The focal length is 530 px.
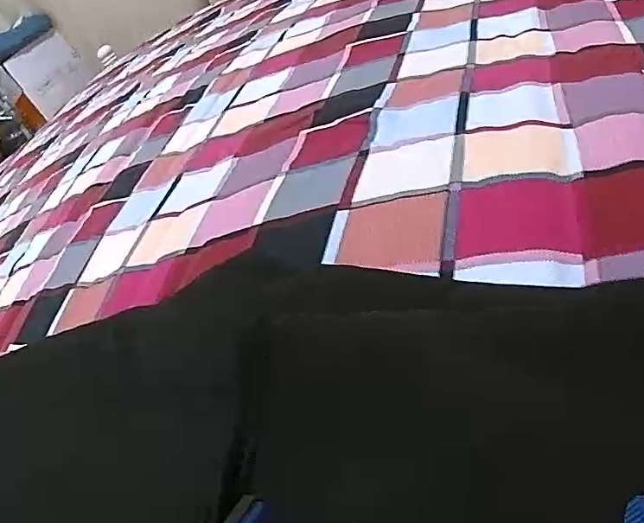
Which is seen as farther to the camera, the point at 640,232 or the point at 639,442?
the point at 640,232

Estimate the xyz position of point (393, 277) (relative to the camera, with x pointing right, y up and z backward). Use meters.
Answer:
(0.033, -0.008, -0.246)

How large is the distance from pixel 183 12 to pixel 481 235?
1.725 metres

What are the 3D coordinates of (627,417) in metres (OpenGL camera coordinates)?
(0.091, -0.045, -0.136)

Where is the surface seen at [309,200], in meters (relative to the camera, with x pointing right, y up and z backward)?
(-0.009, 0.040, -0.353)

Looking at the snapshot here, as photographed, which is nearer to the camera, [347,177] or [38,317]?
[347,177]

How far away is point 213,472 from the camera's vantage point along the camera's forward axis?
8.40 inches

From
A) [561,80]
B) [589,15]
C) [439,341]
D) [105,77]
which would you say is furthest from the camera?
[105,77]

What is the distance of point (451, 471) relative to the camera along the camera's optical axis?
0.513 feet

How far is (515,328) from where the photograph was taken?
0.173m

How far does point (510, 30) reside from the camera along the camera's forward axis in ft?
1.454

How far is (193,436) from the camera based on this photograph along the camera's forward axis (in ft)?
0.754

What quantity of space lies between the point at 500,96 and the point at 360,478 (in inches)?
11.40

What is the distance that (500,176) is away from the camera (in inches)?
11.28

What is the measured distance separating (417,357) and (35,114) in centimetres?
216.1

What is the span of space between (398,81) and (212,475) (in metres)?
0.351

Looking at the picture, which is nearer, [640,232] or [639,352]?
[639,352]

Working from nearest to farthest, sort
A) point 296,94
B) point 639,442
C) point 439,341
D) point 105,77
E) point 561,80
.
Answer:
point 639,442 < point 439,341 < point 561,80 < point 296,94 < point 105,77

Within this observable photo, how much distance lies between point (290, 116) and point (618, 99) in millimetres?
284

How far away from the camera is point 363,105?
43.1 centimetres

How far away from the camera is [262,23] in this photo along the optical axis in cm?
83.7

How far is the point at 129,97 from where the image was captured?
2.984 feet

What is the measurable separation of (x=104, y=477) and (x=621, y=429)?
0.240m
